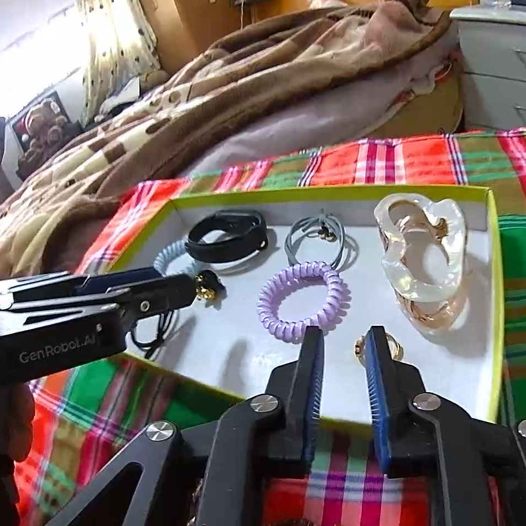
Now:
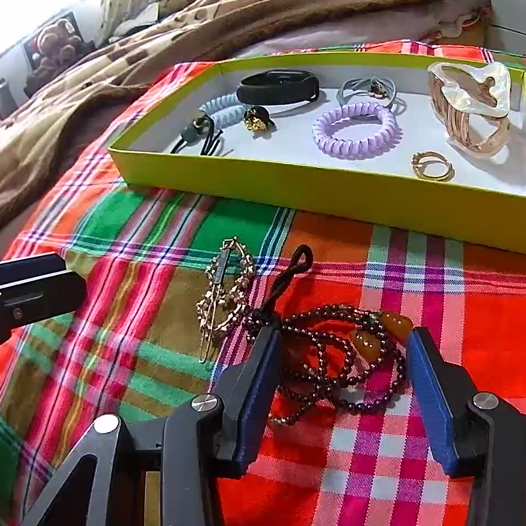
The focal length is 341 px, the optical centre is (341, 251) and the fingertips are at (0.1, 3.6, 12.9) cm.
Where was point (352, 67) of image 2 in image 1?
[301, 203]
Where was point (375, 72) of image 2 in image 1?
[325, 207]
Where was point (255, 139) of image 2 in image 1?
[206, 308]
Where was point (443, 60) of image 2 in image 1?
[395, 190]
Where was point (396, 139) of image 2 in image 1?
[343, 308]
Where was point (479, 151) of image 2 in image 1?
[430, 325]
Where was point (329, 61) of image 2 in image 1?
[278, 198]
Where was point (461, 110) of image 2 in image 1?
[401, 294]
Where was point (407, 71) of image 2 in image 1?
[358, 203]
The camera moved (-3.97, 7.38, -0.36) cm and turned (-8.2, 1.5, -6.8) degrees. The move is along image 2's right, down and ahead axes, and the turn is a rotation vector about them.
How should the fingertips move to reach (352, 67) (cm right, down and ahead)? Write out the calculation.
Match in image 1: (301, 203)
Lens distortion: too large to triangulate
Estimated depth ≈ 24.5 cm
Right of the camera ≈ 0.8 cm
Down from the camera ≈ -14.8 cm
From the fingertips = (right, down, depth) - fingertips = (0.8, -14.8, 24.5) - (0.1, 3.6, 12.9) = (0.7, -18.4, 11.6) cm
Between the fingers? no
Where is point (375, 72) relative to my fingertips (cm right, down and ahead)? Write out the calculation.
Match in image 1: (325, 207)
Lens distortion: too large to triangulate
Estimated depth ≈ 24.2 cm
Right of the camera ≈ 2.7 cm
Down from the camera ≈ -14.2 cm
From the fingertips = (right, down, depth) - fingertips = (2.7, -14.2, 24.2) - (0.1, 3.6, 12.9) = (2.6, -17.8, 11.3) cm
Between the fingers? no
